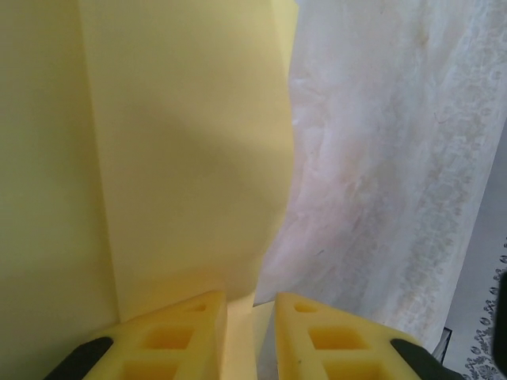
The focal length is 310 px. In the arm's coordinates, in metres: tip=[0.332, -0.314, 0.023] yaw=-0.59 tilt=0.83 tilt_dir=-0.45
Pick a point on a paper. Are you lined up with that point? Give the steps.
Paper: at (182, 157)
Going straight down, the gripper lands at: (234, 296)
Error right in the picture: about -0.015 m
Error up in the picture: about 0.048 m
Picture right, in the arm's axes = (cos(yaw), sin(yaw)) = (cos(-0.59), sin(-0.59)) = (0.831, -0.556)
Picture up, in the arm's axes = (-sin(yaw), cos(yaw)) = (0.556, 0.831)
Move = error right * picture right + error up * picture up = -0.015 * (0.831, -0.556) + 0.048 * (0.556, 0.831) = (0.014, 0.048) m
Goal = tip + move = (0.332, -0.314) + (0.014, 0.048) = (0.346, -0.266) m
Length of the move = sqrt(0.014^2 + 0.048^2) = 0.050 m
Lined up (within 0.02 m)? 0.050 >= 0.02, so no
